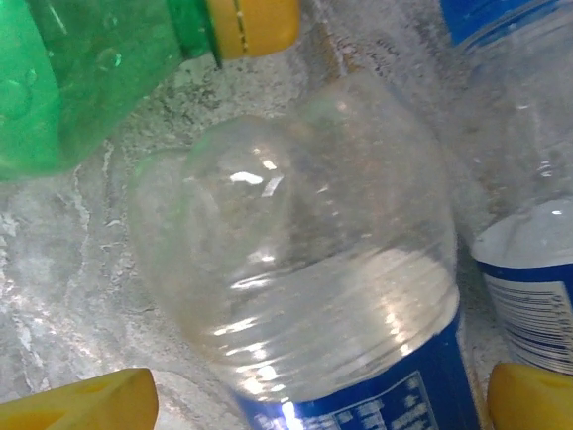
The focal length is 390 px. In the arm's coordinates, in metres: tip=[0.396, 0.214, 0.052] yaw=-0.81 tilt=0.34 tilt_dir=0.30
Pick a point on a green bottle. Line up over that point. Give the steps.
Green bottle: at (80, 59)
Going straight down, the gripper lands at: (322, 384)
Offset right in the picture ≈ -0.044 m
Offset up in the picture ≈ 0.071 m
Picture right, in the arm's axes = (cos(yaw), sin(yaw)) = (cos(-0.81), sin(-0.81)) = (0.689, -0.724)
Picture up, in the arm's axes = (-sin(yaw), cos(yaw)) = (0.724, 0.689)
Move = offset right · picture right + offset up · picture up = -0.044 · (0.689, -0.724) + 0.071 · (0.724, 0.689) = (0.021, 0.081) m
Target = tip + move = (0.396, 0.214) + (0.021, 0.081) = (0.417, 0.295) m
Distance to move = √(0.021² + 0.081²) = 0.084 m
Lined up already (within 0.02 m)? 0.084 ≥ 0.02, so no
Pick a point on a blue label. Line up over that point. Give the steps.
Blue label: at (403, 421)
Going straight down, the gripper lands at: (322, 384)
Offset right in the picture ≈ 0.012 m
Offset up in the picture ≈ 0.004 m
Picture right, in the arm's axes = (cos(yaw), sin(yaw)) = (cos(-0.81), sin(-0.81)) = (0.689, -0.724)
Picture up, in the arm's axes = (-sin(yaw), cos(yaw)) = (0.724, 0.689)
Move = offset right · picture right + offset up · picture up = 0.012 · (0.689, -0.724) + 0.004 · (0.724, 0.689) = (0.011, -0.006) m
Target = tip + move = (0.396, 0.214) + (0.011, -0.006) = (0.407, 0.208) m
Distance to move = √(0.011² + (-0.006)²) = 0.013 m
Lined up already (within 0.02 m)? 0.013 < 0.02, so yes
